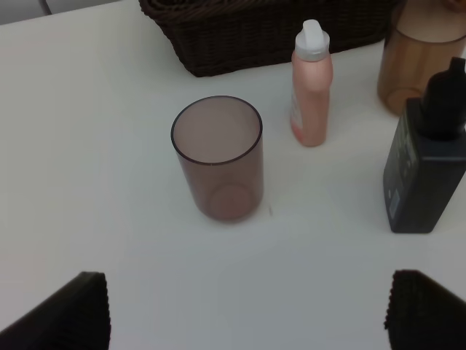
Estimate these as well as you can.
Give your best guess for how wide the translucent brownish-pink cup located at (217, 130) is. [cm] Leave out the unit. 6.7
